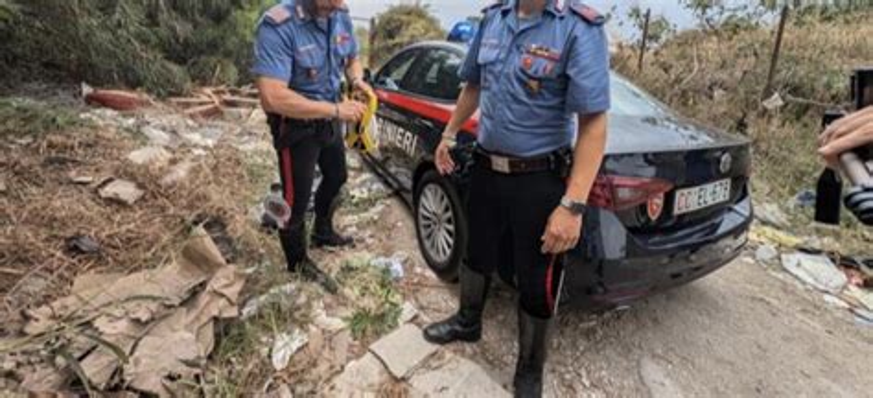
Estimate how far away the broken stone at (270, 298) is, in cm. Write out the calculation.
Edges: (239, 316), (298, 283)
Actual size ≈ 31.1 cm
Apparent size = √((298 - 239)² + (316 - 283)²) = 68 px
Focal length ≈ 590 px
Depth = focal length · actual size / apparent size = 590 · 31.1 / 68 = 269.8 cm
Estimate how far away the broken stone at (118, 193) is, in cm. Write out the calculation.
Edges: (102, 185), (142, 196)
Actual size ≈ 24.7 cm
Apparent size = √((142 - 102)² + (196 - 185)²) = 41 px
Depth = focal length · actual size / apparent size = 590 · 24.7 / 41 = 355.4 cm
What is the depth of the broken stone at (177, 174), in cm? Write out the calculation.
Edges: (161, 185), (194, 162)
Actual size ≈ 26.8 cm
Apparent size = √((194 - 161)² + (185 - 162)²) = 40 px
Depth = focal length · actual size / apparent size = 590 · 26.8 / 40 = 395.3 cm
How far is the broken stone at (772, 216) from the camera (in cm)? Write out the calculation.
Edges: (754, 212), (788, 218)
Actual size ≈ 25.8 cm
Apparent size = √((788 - 754)² + (218 - 212)²) = 35 px
Depth = focal length · actual size / apparent size = 590 · 25.8 / 35 = 434.9 cm
